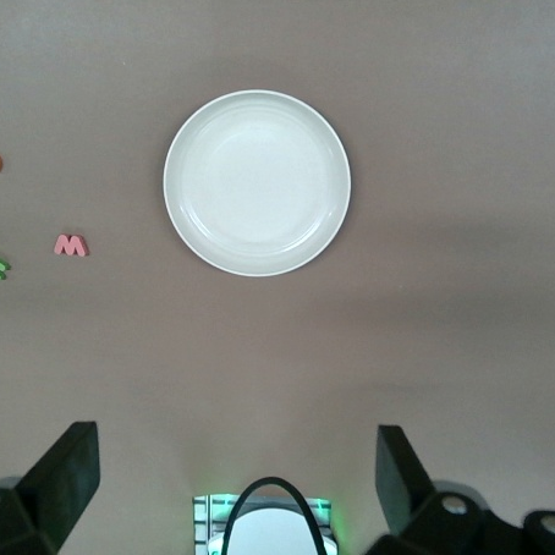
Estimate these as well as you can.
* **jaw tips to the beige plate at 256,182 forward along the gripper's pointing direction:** 0.372 meters
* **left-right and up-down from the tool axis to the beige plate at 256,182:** left: 0.005 meters; up: 0.106 meters
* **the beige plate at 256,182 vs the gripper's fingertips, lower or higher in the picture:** higher
